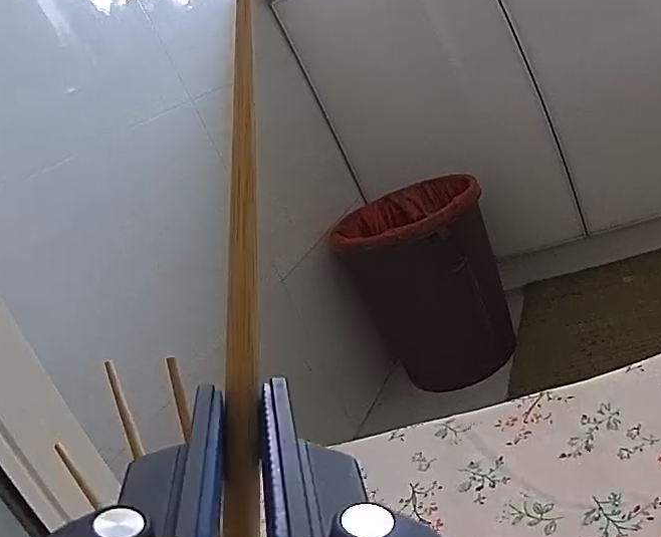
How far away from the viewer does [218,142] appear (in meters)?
0.880

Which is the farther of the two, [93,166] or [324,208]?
[324,208]

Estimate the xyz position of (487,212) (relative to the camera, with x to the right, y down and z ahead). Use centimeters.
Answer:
(29.9, -10.4, 114.7)

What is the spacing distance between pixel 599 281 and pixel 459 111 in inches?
15.88

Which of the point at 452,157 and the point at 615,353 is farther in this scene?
the point at 452,157

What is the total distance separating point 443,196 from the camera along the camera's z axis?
3.551ft

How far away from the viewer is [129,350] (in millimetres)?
654

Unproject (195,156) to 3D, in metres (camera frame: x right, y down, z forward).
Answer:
(-0.184, -0.155, 0.829)

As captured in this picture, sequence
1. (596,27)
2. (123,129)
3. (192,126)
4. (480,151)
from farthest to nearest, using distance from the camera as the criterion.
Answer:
(480,151) > (596,27) > (192,126) > (123,129)

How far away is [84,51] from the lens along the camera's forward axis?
69.2cm

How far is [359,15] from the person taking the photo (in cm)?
105.4

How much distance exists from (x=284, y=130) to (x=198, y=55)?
0.707 ft

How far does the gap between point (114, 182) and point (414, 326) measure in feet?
1.721

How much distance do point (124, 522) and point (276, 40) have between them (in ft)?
3.688

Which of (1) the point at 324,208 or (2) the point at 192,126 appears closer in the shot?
(2) the point at 192,126

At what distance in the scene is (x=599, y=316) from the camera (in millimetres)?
991

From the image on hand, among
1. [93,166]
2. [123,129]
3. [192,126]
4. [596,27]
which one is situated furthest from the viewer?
[596,27]

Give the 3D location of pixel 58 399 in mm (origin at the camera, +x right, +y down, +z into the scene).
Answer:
(-206, 103, 437)

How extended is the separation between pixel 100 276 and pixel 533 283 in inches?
33.29

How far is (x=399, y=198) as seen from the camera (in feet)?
3.687

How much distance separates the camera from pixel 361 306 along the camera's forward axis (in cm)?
111.6

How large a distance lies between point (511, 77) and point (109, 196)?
27.66 inches

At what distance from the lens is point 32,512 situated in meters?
0.390
